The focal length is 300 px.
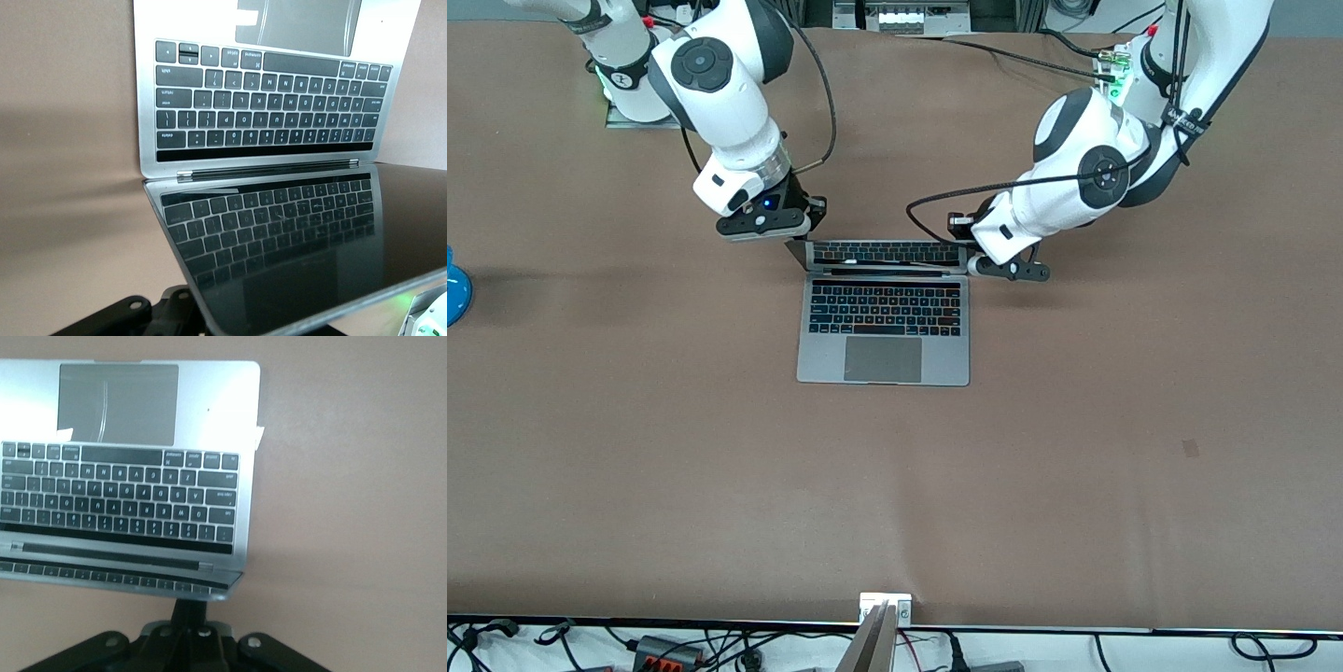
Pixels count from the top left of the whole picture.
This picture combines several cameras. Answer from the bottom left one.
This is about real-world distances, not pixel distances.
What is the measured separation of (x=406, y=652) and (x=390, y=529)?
4.85 inches

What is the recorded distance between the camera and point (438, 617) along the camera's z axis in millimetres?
300

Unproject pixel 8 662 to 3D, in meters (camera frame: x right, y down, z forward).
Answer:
(-0.257, 0.189, 0.353)

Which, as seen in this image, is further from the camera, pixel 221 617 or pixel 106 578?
pixel 221 617

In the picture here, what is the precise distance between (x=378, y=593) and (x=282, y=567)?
0.097 m

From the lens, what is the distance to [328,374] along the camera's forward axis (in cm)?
30.2

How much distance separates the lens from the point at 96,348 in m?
0.328

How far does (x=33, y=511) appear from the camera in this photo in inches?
13.21

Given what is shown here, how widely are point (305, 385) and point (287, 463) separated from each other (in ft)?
0.262

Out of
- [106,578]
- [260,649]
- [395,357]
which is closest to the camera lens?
[260,649]

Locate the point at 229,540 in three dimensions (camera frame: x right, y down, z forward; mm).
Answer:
(6, 37, 311)

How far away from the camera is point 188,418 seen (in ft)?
1.019

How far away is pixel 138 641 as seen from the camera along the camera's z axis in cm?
12.0

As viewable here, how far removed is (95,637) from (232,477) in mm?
219

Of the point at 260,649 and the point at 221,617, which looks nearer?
the point at 260,649

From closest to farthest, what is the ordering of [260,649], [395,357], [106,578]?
[260,649] → [106,578] → [395,357]

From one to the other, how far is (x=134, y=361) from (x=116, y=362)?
0.061 ft

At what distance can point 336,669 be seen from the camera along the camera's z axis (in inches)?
12.29

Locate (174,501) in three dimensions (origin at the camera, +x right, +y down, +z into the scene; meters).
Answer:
(-0.051, -0.003, 0.316)

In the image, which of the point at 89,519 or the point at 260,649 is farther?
the point at 89,519

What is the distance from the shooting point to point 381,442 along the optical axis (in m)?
0.299

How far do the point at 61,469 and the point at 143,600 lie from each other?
172mm

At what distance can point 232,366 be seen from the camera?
0.302 metres
